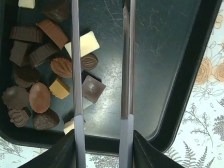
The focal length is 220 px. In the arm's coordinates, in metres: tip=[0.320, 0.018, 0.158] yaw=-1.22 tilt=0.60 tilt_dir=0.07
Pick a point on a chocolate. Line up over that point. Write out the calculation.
Chocolate: pixel (38, 97)
Going straight down, the gripper lands at: (85, 88)
Error right in the image: about -0.057 m
Error up in the image: about -0.008 m
Image right, in the arm's axes = (cos(yaw), sin(yaw)) = (cos(-1.22), sin(-1.22)) = (0.344, -0.939)
Image up, in the arm's axes = (-sin(yaw), cos(yaw)) = (0.939, 0.344)
Move = error right * image right + error up * image up = -0.057 * (0.344, -0.939) + (-0.008) * (0.939, 0.344) = (-0.027, 0.051) m
Goal = tip + move = (0.320, 0.018) + (-0.027, 0.051) = (0.293, 0.069) m
Length of the move = sqrt((-0.027)^2 + 0.051^2) = 0.058 m
Lined up before moving (within 0.02 m)? 0.058 >= 0.02, so no
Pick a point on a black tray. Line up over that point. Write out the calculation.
Black tray: pixel (157, 55)
Going straight down, the gripper lands at: (85, 88)
Error right in the image: about 0.096 m
Error up in the image: about 0.037 m
Image right, in the arm's axes = (cos(yaw), sin(yaw)) = (cos(-1.22), sin(-1.22)) = (0.344, -0.939)
Image up, in the arm's axes = (-sin(yaw), cos(yaw)) = (0.939, 0.344)
Move = error right * image right + error up * image up = 0.096 * (0.344, -0.939) + 0.037 * (0.939, 0.344) = (0.068, -0.077) m
Goal = tip + move = (0.320, 0.018) + (0.068, -0.077) = (0.388, -0.059) m
Length of the move = sqrt(0.068^2 + (-0.077)^2) = 0.103 m
Lined up before moving (within 0.02 m)? 0.103 >= 0.02, so no
